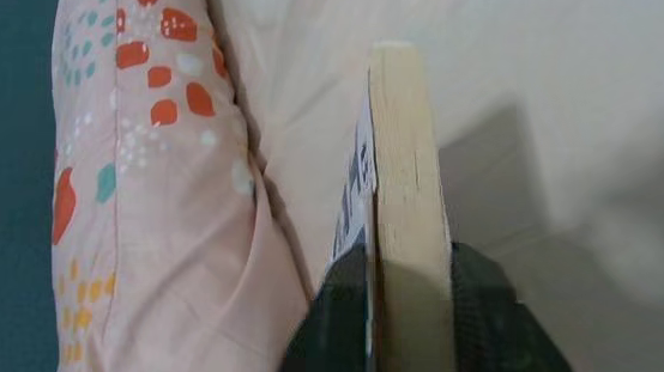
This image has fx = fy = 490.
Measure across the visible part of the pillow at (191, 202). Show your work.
Real size ~ 17.4 cm
Edge pixels: (54, 206), (268, 201)
Size in pixels = sqrt((268 - 54)**2 + (206 - 201)**2) = 214 px
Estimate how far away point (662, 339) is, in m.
0.160
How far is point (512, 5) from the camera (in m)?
0.203
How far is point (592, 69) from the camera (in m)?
0.176
